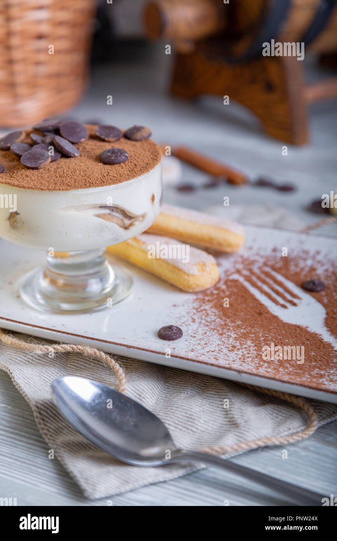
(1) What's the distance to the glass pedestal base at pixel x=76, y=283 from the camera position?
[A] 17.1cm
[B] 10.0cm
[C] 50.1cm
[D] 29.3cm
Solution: [C] 50.1cm
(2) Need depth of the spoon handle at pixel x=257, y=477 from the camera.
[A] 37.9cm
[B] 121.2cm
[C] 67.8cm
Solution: [A] 37.9cm
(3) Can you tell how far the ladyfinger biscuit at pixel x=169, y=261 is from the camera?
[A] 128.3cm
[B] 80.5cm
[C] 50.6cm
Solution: [C] 50.6cm
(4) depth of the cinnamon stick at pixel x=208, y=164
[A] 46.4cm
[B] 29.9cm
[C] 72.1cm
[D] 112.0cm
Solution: [C] 72.1cm
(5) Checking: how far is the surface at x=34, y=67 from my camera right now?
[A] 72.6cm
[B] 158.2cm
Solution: [A] 72.6cm
